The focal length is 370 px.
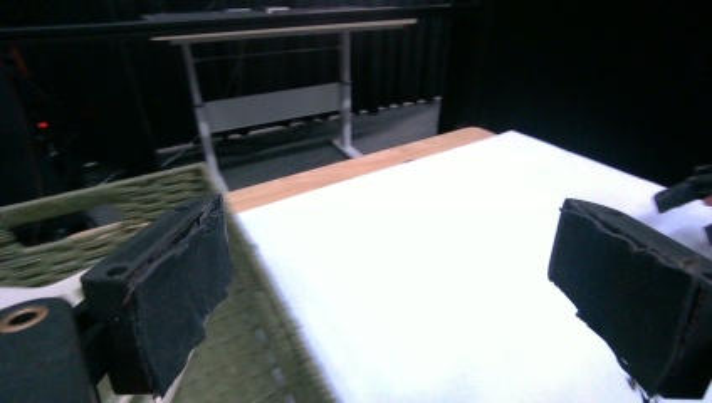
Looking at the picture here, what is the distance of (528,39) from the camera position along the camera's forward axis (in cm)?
137.9

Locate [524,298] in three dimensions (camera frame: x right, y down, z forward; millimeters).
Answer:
(174, 99, 375)

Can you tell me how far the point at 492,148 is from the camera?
687 mm

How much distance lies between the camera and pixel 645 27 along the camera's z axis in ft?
3.307

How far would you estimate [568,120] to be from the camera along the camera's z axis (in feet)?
4.111

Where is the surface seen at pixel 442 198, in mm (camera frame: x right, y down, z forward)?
(127, -5, 537)

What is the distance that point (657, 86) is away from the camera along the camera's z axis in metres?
0.990

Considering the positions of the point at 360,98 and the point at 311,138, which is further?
the point at 360,98

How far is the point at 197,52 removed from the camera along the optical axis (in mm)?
1863

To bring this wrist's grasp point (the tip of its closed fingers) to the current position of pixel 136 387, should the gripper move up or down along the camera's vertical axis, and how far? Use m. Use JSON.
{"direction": "down", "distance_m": 0.025}

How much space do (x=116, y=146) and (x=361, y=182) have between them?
156.8 centimetres

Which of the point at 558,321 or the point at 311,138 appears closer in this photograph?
the point at 558,321

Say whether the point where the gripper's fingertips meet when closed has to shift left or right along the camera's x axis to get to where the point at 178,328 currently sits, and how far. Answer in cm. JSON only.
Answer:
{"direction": "left", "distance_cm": 4.5}

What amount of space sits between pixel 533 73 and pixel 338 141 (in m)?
1.149

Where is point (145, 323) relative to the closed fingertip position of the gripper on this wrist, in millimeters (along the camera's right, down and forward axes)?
(-46, 14, -51)

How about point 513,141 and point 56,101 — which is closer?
point 513,141

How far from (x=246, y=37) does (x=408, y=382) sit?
1.234 m

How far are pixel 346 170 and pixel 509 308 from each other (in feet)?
1.211

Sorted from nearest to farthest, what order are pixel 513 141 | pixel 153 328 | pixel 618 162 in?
pixel 153 328 → pixel 513 141 → pixel 618 162

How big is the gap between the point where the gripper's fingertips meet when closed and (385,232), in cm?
35.7

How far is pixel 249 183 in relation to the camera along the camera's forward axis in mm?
1834

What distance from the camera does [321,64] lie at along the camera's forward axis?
7.367ft

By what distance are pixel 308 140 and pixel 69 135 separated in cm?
119.7

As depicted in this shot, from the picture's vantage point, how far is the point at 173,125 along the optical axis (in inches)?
83.00

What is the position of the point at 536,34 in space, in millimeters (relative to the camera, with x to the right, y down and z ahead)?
(666, -620, 1338)

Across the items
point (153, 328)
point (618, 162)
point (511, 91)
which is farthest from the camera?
point (511, 91)
